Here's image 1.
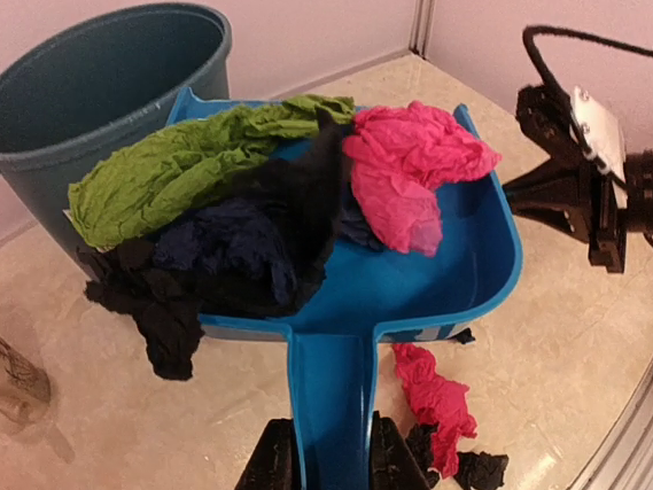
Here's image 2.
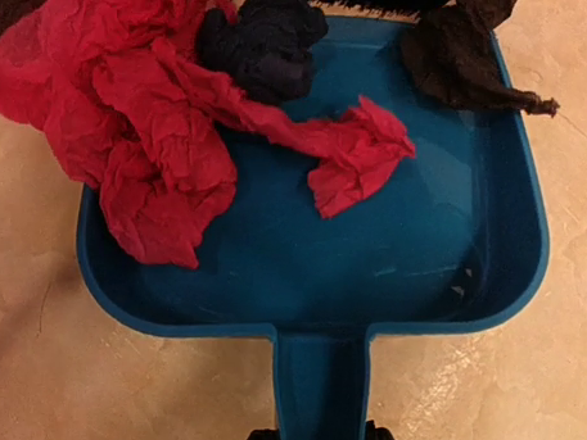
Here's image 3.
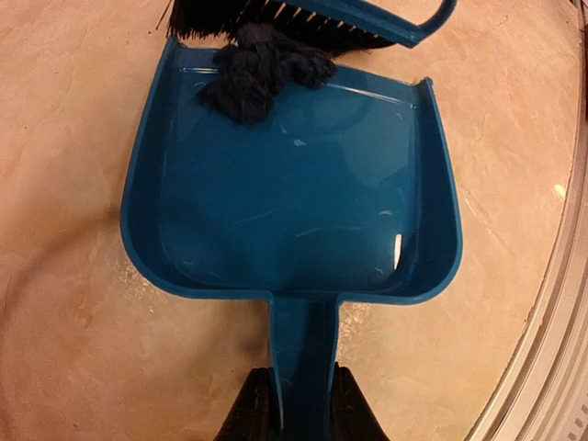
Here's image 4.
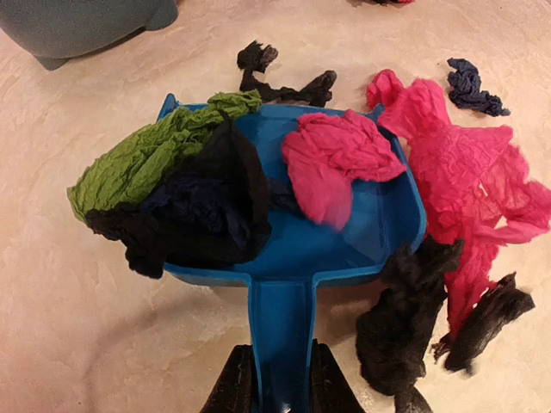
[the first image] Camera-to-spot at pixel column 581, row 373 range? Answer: 394 millimeters
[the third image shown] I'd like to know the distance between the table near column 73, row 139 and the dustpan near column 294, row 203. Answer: 99 millimeters
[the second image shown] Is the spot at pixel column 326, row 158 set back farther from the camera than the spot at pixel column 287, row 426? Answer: yes
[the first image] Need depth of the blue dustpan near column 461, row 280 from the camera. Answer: 129 millimeters
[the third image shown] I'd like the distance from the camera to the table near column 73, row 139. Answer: 113 millimeters
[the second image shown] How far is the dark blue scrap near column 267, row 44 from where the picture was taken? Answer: 109 millimeters
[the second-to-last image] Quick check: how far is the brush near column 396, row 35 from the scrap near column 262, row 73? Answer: 59 millimeters
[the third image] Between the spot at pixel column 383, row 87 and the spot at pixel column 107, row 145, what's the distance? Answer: 125 millimeters
